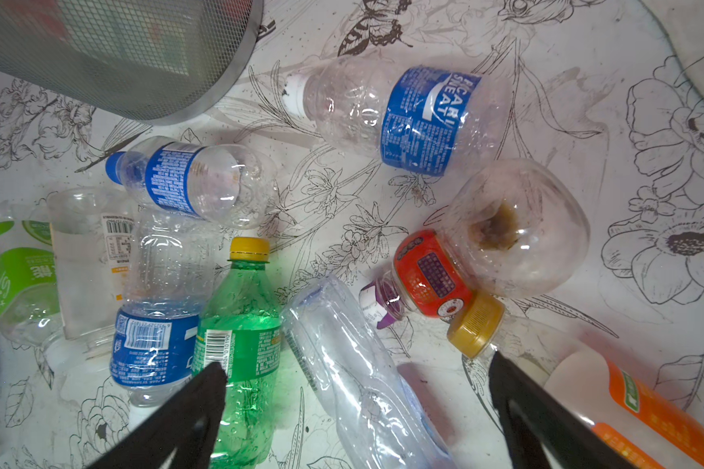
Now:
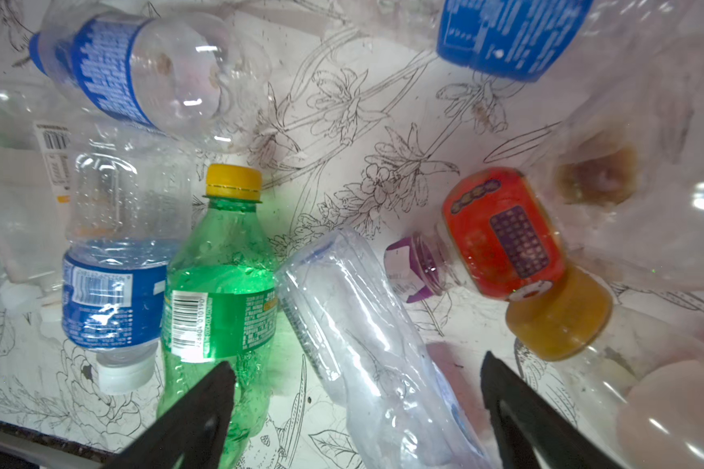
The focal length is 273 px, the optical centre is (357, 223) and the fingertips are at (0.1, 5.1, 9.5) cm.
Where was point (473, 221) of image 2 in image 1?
[409, 264]
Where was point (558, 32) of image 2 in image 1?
[440, 156]
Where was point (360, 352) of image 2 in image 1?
[347, 377]
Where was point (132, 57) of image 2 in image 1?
[189, 173]
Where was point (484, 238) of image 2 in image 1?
[415, 274]
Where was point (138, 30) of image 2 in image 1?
[193, 156]
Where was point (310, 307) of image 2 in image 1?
[308, 334]
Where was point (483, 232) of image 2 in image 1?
[414, 270]
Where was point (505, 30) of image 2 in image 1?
[414, 153]
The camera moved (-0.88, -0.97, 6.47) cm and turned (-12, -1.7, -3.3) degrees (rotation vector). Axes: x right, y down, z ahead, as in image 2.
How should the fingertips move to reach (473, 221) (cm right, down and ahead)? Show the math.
Match in image 1: (409, 264)
Lens distortion: small
Corrected for the turn = (409, 264) rotated by (12, 1.7, 3.3) degrees = (416, 210)
Disparity in x = 416 - 473 = -57 px
Pixels from centre = 416 - 357 = 59 px
Depth = (focal length * move right - pixels from centre * move ahead) / disparity = (273 * (-0.88) - 59 * 6.47) / (-57) = (-240.24 - 381.73) / (-57) = -621.97 / (-57) = 10.9 cm
Right of the camera = (x - centre x) * depth / focal length = (473 - 357) * 10.9 / 273 = 4.6 cm
Down from the camera = (y - centre y) * depth / focal length = (221 - 223) * 10.9 / 273 = -0.1 cm
From the fingertips = (right, down, depth) - fingertips = (4.6, -0.1, 10.9) - (0.1, 5.1, 9.5) = (4.5, -5.2, 1.4) cm
Between the fingers? no
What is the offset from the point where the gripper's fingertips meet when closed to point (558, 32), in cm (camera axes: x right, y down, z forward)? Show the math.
Match in image 1: (440, 156)
Lens distortion: small
Corrected for the turn = (440, 156) rotated by (12, 1.7, 3.3) degrees = (462, 96)
Disparity in x = 462 - 558 = -96 px
Pixels from centre = 462 - 357 = 105 px
Depth = (focal length * move right - pixels from centre * move ahead) / disparity = (273 * (-0.88) - 105 * 6.47) / (-96) = (-240.24 - 679.35) / (-96) = -919.59 / (-96) = 9.6 cm
Right of the camera ~ 7.1 cm
Down from the camera ~ -6.2 cm
From the fingertips = (right, down, depth) - fingertips = (7.1, -6.2, 9.6) - (0.1, 5.1, 9.5) = (7.0, -11.3, 0.1) cm
Between the fingers? no
